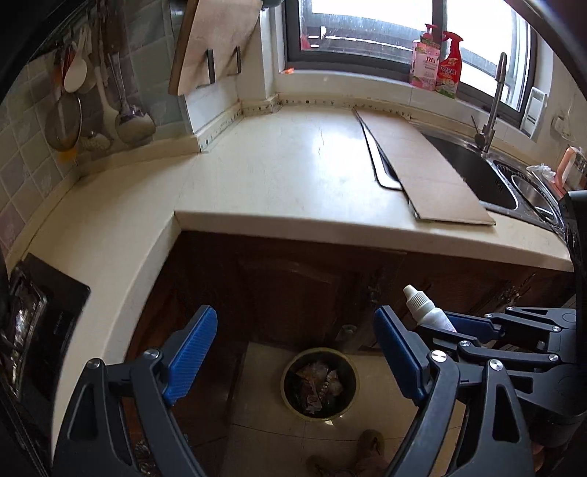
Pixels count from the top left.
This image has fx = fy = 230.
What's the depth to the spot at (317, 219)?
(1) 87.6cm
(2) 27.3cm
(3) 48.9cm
(2) 27.3cm

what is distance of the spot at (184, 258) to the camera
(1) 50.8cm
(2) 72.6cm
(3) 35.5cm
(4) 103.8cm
(3) 35.5cm

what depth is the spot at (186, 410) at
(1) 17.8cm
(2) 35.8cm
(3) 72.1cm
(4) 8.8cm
(2) 35.8cm

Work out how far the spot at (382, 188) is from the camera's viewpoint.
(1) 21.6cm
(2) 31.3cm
(2) 31.3cm

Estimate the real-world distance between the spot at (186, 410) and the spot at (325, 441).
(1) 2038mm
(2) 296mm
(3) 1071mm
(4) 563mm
(4) 563mm

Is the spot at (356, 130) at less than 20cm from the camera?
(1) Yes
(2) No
(2) No

